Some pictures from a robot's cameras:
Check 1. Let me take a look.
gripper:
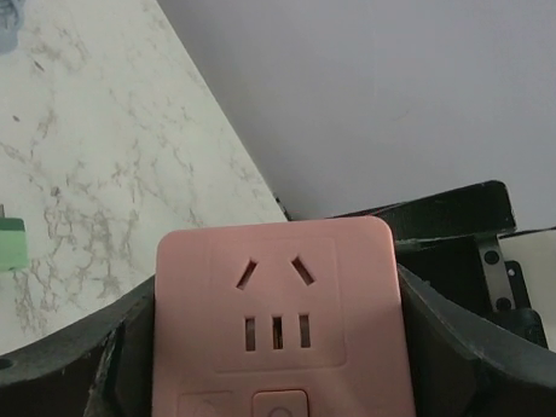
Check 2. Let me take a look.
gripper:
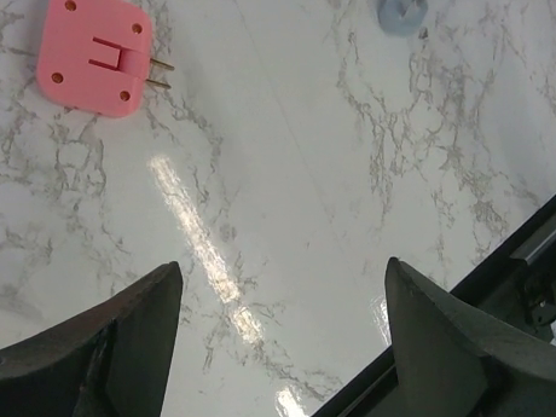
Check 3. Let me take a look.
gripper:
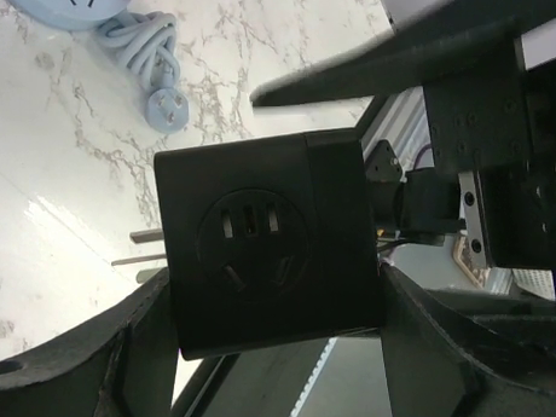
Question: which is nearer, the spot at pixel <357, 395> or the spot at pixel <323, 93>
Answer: the spot at pixel <323, 93>

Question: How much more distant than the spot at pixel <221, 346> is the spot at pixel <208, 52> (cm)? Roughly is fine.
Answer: 33 centimeters

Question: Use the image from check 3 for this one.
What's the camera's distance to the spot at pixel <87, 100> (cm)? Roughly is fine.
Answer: 37 centimeters

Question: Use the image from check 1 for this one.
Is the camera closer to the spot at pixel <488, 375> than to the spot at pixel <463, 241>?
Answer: yes

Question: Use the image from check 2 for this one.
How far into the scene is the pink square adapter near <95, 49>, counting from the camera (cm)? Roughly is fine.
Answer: 26 centimeters

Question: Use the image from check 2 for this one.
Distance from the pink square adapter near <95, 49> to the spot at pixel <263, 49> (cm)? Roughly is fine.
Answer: 12 centimeters

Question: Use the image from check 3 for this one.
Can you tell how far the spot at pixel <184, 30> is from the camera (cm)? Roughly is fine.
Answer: 43 centimeters

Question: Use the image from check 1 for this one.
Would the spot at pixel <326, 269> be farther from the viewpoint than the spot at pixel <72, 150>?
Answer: no

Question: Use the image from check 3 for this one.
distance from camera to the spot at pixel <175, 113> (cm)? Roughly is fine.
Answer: 40 centimeters

